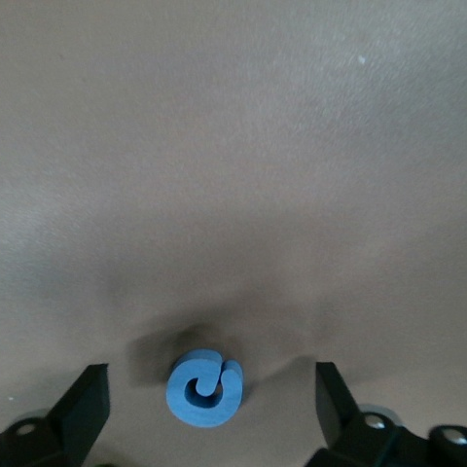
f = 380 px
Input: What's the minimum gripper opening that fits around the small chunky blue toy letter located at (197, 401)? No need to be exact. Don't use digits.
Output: Three centimetres.
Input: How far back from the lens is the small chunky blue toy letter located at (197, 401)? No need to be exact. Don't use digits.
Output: Sixteen centimetres.
